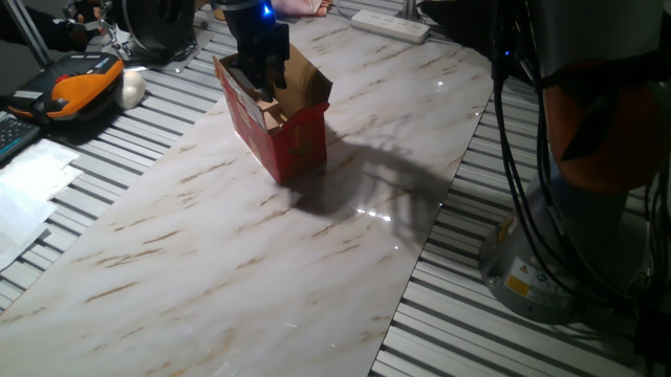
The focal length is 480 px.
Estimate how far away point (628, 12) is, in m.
0.441
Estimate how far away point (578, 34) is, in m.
0.467
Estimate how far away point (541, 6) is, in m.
0.487
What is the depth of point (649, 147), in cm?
47.1
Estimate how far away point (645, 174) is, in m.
0.481
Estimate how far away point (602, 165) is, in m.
0.490
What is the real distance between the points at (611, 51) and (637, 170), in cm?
12.1
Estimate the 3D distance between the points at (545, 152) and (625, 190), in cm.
8.9
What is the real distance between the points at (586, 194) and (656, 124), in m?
0.096
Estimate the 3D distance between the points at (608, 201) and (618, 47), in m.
0.159
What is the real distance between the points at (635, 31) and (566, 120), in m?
0.100
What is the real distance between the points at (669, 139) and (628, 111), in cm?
5.4
